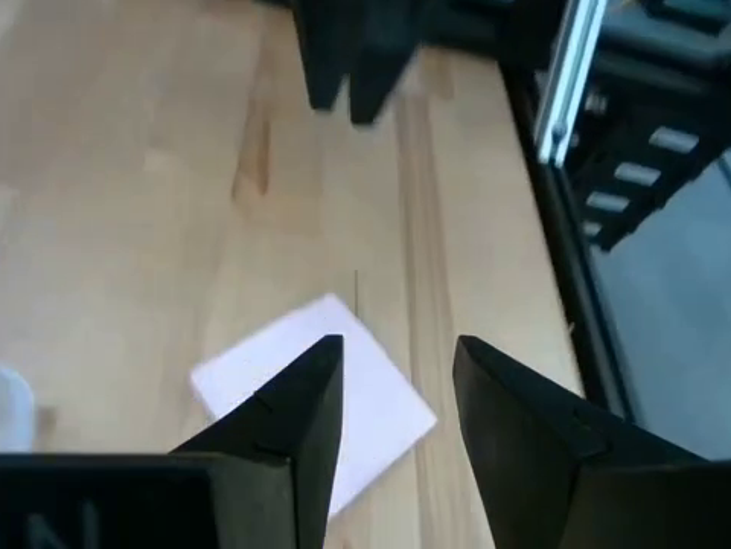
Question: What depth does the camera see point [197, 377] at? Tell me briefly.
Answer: Looks like 20.9 centimetres.

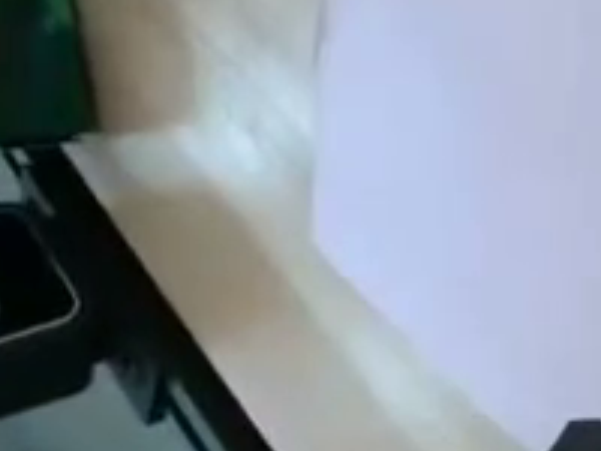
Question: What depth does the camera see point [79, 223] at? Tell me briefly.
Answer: Looks like 27.4 centimetres.

